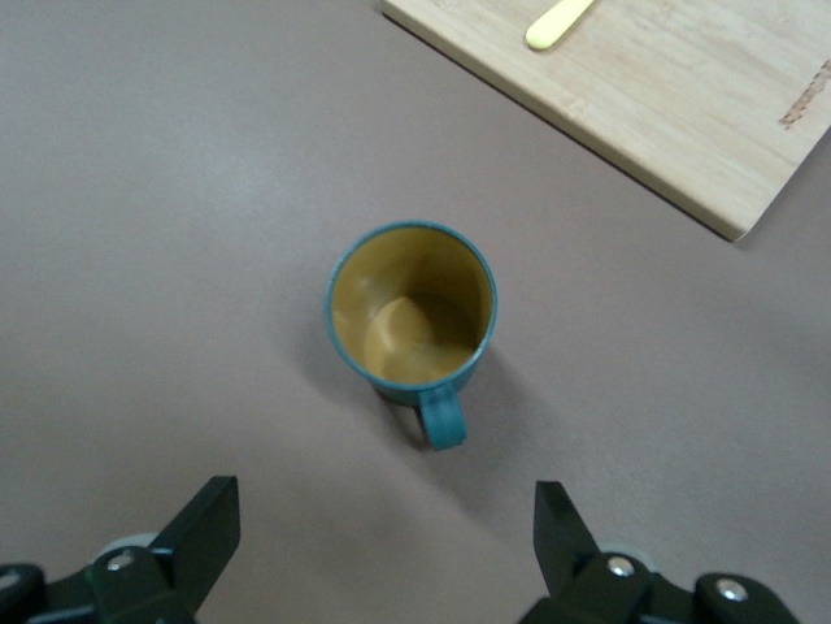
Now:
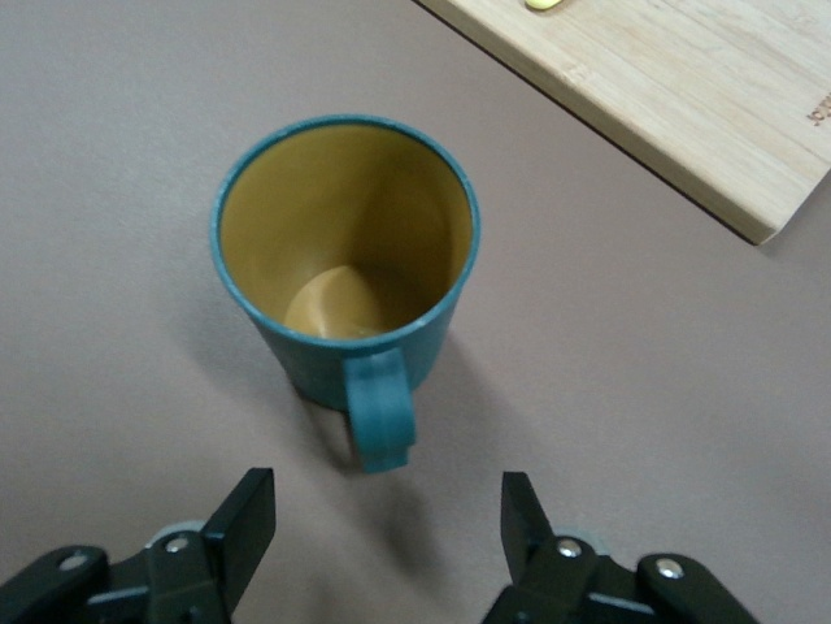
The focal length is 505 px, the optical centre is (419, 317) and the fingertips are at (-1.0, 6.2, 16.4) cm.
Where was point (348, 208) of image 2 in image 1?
[404, 266]
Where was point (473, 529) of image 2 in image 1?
[513, 482]
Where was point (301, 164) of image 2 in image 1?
[372, 253]
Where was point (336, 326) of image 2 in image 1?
[402, 345]
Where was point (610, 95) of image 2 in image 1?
[605, 125]
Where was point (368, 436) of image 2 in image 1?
[437, 438]
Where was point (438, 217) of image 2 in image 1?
[468, 275]
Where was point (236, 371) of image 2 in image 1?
[337, 383]
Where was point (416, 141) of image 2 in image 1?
[449, 235]
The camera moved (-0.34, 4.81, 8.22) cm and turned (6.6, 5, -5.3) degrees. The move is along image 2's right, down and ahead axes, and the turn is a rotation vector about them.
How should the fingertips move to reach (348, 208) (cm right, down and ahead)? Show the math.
In image 1: (404, 266)
Lens distortion: small
With the camera's turn undone = (404, 266) rotated by (-6.6, -5, 5.3) degrees = (362, 321)
Parallax in y = 321 - 208 = 113 px
Pixels from centre = 321 - 317 = 4 px
Depth = (focal length * move down - pixels from centre * move ahead) / parallax = (505 * 4.81 - 4 * 8.22) / 113 = (2429.05 - 32.88) / 113 = 2396.17 / 113 = 21.2 cm
Right of the camera = (x - centre x) * depth / focal length = (348 - 419) * 21.2 / 505 = -3.0 cm
Down from the camera = (y - centre y) * depth / focal length = (208 - 317) * 21.2 / 505 = -4.6 cm
Offset = (right, down, depth) - fingertips = (-3.0, -4.6, 21.2) - (-1.0, 6.2, 16.4) = (-2.0, -10.8, 4.8) cm
Between the fingers? no
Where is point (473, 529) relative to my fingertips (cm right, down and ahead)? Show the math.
In image 1: (513, 482)
Lens distortion: small
With the camera's turn undone = (513, 482) rotated by (-6.6, -5, 5.3) degrees = (452, 553)
Parallax in y = 553 - 529 = 24 px
Pixels from centre = 553 - 317 = 236 px
Depth = (focal length * move down - pixels from centre * move ahead) / parallax = (505 * 4.81 - 236 * 8.22) / 24 = (2429.05 - 1939.92) / 24 = 489.13 / 24 = 20.4 cm
Right of the camera = (x - centre x) * depth / focal length = (473 - 419) * 20.4 / 505 = 2.2 cm
Down from the camera = (y - centre y) * depth / focal length = (529 - 317) * 20.4 / 505 = 8.6 cm
Offset = (right, down, depth) - fingertips = (2.2, 8.6, 20.4) - (-1.0, 6.2, 16.4) = (3.2, 2.4, 4.0) cm
Between the fingers? no
